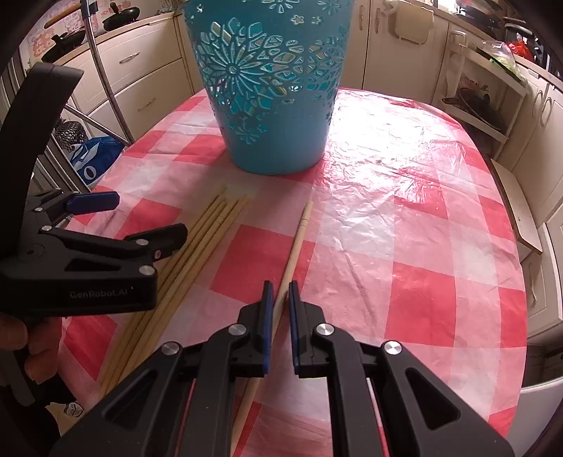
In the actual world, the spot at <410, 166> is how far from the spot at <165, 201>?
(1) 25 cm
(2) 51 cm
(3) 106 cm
(1) 25 cm
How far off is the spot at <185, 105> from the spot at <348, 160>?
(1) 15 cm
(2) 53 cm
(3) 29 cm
(3) 29 cm
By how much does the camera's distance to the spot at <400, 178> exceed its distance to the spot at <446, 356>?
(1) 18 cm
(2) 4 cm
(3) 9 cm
(3) 9 cm
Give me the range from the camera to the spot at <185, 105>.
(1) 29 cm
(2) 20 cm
(1) 29 cm
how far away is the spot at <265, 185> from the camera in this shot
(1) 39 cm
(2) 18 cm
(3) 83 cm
(2) 18 cm
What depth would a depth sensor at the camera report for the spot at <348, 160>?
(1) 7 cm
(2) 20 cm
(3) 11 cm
(2) 20 cm
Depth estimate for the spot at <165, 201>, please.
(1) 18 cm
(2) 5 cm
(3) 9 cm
(1) 18 cm
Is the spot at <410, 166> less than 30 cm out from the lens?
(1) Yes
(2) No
(1) Yes
